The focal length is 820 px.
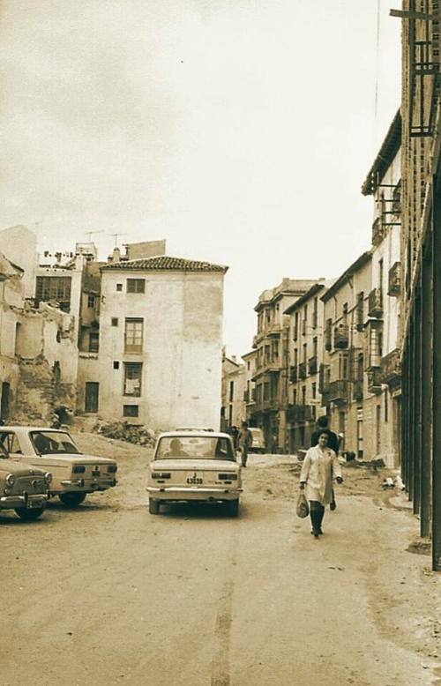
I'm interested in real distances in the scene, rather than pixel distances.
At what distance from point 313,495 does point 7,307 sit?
1352 inches

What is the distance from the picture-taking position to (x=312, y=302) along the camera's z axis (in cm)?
6425

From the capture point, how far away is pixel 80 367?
5572 centimetres

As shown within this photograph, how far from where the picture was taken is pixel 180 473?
14344 mm

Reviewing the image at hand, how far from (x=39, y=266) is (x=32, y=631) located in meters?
60.4

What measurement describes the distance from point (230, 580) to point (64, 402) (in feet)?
142

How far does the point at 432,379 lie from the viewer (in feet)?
31.6

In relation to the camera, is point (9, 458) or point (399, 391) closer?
point (9, 458)

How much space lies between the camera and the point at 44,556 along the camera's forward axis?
984cm

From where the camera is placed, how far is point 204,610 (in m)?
7.06

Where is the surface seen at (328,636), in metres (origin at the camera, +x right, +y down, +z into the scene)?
(0.83, 2.24, 6.29)

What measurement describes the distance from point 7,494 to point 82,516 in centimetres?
217

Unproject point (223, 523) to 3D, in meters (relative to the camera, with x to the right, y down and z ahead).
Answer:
(0.05, 3.02, 13.78)

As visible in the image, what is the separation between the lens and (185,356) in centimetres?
5516

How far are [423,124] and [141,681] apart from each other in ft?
36.4

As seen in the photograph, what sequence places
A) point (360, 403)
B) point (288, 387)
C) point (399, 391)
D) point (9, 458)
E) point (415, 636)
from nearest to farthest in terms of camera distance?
point (415, 636)
point (9, 458)
point (399, 391)
point (360, 403)
point (288, 387)

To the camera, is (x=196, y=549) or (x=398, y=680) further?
(x=196, y=549)

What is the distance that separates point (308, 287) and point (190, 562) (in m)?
67.1

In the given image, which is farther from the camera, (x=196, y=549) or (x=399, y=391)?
(x=399, y=391)

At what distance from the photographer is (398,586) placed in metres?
8.57

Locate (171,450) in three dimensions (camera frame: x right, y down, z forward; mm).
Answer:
(-920, 2014, 15469)

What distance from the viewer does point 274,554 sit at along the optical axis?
10492mm

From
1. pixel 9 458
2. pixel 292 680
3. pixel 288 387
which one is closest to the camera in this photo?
pixel 292 680
